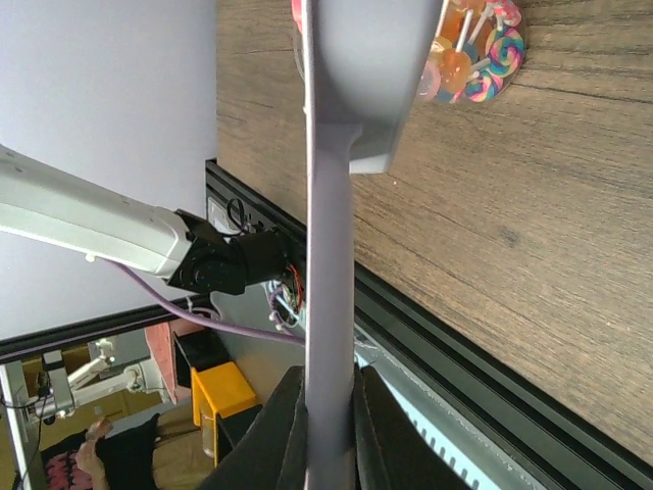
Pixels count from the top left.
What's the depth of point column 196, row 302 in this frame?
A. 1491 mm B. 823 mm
B
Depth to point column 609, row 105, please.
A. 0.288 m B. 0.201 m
B
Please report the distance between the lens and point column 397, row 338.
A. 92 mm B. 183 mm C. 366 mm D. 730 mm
C
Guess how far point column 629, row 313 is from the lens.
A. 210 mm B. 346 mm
A
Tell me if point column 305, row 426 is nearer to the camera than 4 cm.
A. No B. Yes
A
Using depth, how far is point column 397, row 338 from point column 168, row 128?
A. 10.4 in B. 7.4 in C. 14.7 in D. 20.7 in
D
